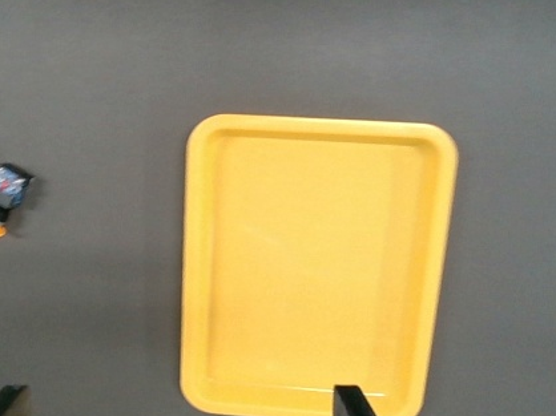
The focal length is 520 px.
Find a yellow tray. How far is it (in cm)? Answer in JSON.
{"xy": [318, 217], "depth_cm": 55.5}
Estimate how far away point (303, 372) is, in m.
0.597
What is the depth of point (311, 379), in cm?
59.7
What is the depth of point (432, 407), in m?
0.590
